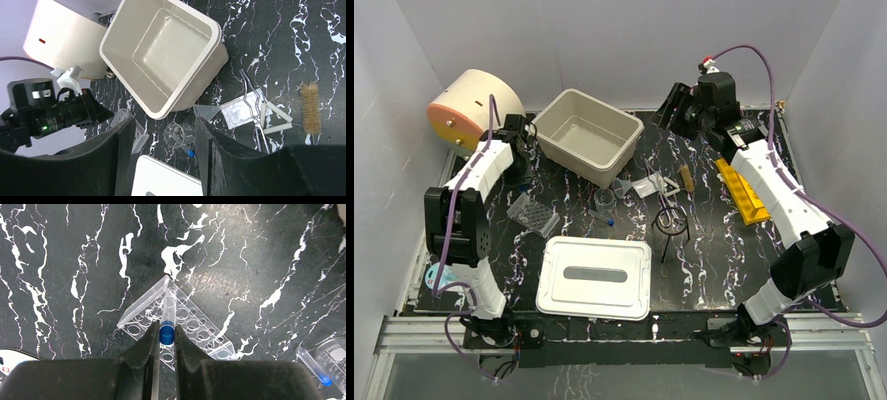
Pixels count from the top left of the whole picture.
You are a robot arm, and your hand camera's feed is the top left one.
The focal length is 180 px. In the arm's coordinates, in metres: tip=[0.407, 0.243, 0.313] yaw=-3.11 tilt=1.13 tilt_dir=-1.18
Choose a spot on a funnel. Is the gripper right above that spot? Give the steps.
Funnel: pixel (204, 111)
Going straight down, the gripper lands at: (247, 121)
Error right in the image ≈ -0.085 m
Error up in the image ≈ 0.026 m
Image right, in the arm's axes = (cos(yaw), sin(yaw)) = (cos(-3.11), sin(-3.11)) = (-1.000, -0.032)
Image up, in the arm's axes = (-sin(yaw), cos(yaw)) = (0.032, -1.000)
Move = error right × image right + error up × image up = -0.085 × (-1.000, -0.032) + 0.026 × (0.032, -1.000) = (0.086, -0.023) m
Goal = tip + move = (0.407, 0.243) + (0.086, -0.023) = (0.493, 0.220) m
Length of the move = √(0.086² + (-0.023)²) = 0.089 m
Lined up (within 0.02 m)? 0.089 ≥ 0.02, so no
